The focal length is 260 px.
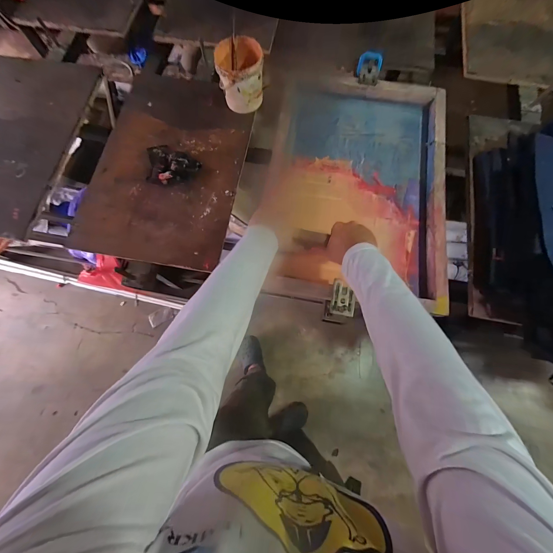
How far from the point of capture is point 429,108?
762 millimetres

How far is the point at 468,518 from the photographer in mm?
201

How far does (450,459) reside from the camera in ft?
0.737

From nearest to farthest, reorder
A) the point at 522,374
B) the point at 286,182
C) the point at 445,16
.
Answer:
the point at 286,182 < the point at 522,374 < the point at 445,16

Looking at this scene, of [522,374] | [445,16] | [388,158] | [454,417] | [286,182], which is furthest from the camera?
[445,16]

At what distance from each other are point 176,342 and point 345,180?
0.615 metres

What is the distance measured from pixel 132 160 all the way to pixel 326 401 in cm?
138.7

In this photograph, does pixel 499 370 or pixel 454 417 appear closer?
pixel 454 417

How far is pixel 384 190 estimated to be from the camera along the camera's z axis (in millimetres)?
690

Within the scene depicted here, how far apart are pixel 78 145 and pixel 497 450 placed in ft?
7.065

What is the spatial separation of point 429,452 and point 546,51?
1.306m

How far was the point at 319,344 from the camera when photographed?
143.7cm

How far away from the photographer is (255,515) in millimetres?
235

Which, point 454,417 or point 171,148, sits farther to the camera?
point 171,148

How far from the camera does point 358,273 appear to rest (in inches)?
16.86

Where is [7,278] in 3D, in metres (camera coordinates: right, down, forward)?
(-1.625, 0.015, 1.551)

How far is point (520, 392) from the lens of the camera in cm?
132.7

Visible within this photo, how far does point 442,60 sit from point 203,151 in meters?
2.128

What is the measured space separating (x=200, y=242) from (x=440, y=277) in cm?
57.8

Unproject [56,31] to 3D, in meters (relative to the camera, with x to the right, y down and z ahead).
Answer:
(-0.794, -0.885, 0.926)

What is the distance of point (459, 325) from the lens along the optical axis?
1477 mm

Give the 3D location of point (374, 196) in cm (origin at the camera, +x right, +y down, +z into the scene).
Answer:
(26.2, -21.4, 68.6)

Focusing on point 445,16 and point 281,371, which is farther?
point 445,16
